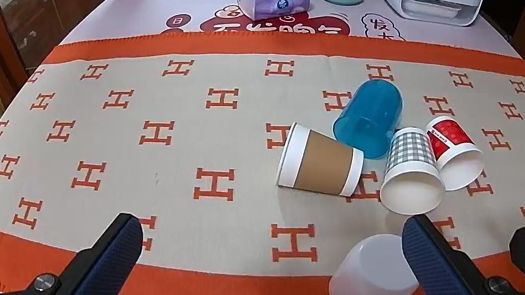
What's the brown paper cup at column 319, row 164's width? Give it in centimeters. 5.8
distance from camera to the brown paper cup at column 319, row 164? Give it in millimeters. 305
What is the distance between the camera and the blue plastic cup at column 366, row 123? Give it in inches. 13.4
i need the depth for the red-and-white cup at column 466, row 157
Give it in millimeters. 324
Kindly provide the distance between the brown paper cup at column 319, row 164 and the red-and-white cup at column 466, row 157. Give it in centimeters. 19.5
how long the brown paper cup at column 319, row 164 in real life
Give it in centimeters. 8.3
